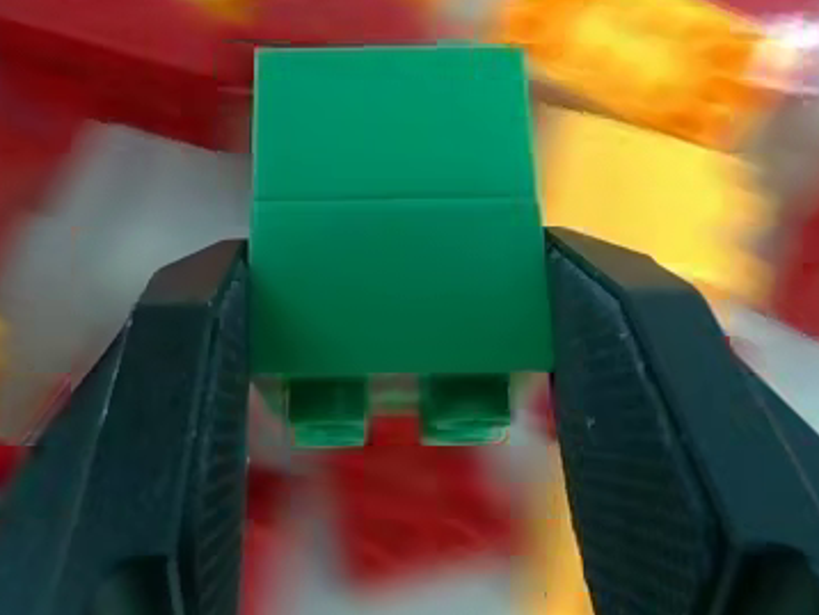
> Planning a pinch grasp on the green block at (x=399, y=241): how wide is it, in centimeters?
3.1
